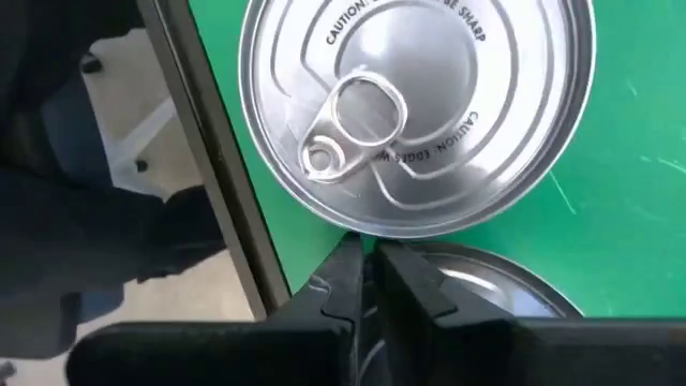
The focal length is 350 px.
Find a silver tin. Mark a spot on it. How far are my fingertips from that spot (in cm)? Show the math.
Where the fingertips would meet: pixel (375, 252), depth ≈ 10.9 cm
Silver tin: pixel (418, 102), depth ≈ 9.5 cm
Forward = object depth - fingertip depth = 9.5 - 10.9 = -1.4 cm
Right of the fingertips ≈ 1.1 cm
Down from the fingertips ≈ -4.3 cm
Straight-line distance = √(forward² + right² + down²) = √((-1.4)² + 1.1² + (-4.3)²) = 4.7 cm
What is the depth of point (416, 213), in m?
0.102
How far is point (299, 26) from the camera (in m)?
0.096
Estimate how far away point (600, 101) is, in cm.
11.4
